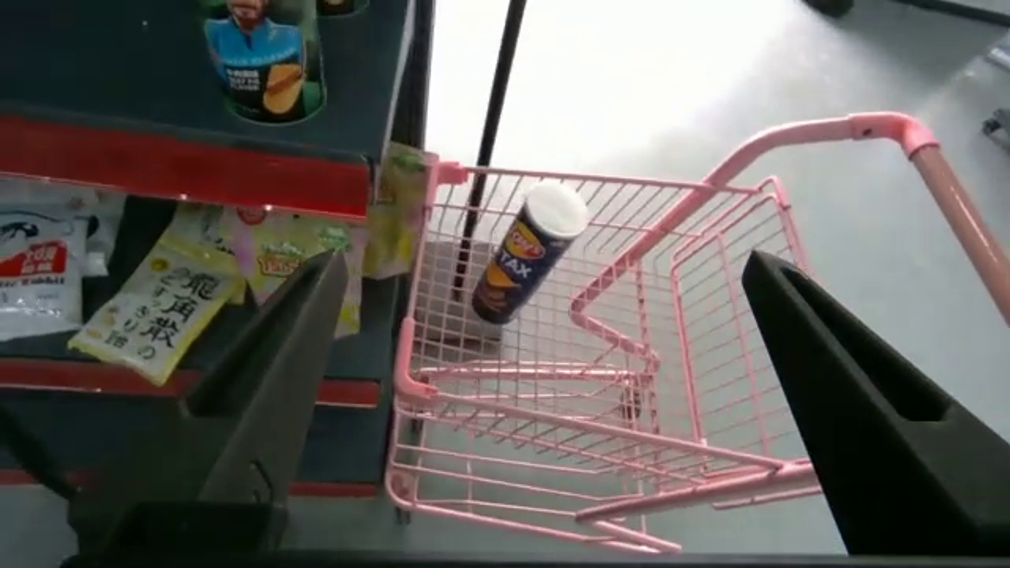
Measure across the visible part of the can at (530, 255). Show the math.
True size ~ 5.9 cm
Edges: (504, 238), (550, 269)
Apparent size = sqrt((550 - 504)**2 + (269 - 238)**2) = 55 px
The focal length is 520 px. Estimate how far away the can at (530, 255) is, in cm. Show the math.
Distance from the camera = focal length * true size / apparent size = 520 * 5.9 / 55 = 55.8 cm
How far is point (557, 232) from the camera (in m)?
0.513
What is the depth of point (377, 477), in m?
1.012
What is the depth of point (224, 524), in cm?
6.2
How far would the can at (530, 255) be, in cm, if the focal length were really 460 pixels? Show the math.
Distance from the camera = focal length * true size / apparent size = 460 * 5.9 / 55 = 49.3 cm
